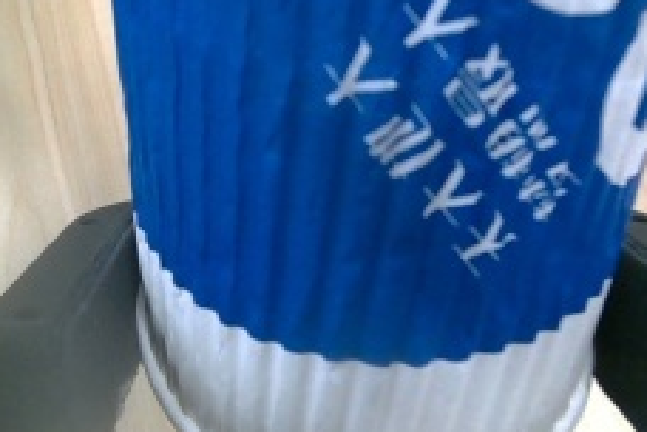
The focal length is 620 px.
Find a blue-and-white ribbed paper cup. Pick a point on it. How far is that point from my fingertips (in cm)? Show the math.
Where the fingertips would meet: pixel (348, 237), depth ~ 11.2 cm
Blue-and-white ribbed paper cup: pixel (404, 24), depth ~ 4.7 cm
Forward = object depth - fingertip depth = 4.7 - 11.2 = -6.5 cm
Right of the fingertips ~ -0.1 cm
Down from the fingertips ~ -2.0 cm
Distance = sqrt(forward**2 + right**2 + down**2) = sqrt((-6.5)**2 + (-0.1)**2 + (-2.0)**2) = 6.8 cm
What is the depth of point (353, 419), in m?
0.066
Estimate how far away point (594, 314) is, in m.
0.071
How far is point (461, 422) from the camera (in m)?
0.067
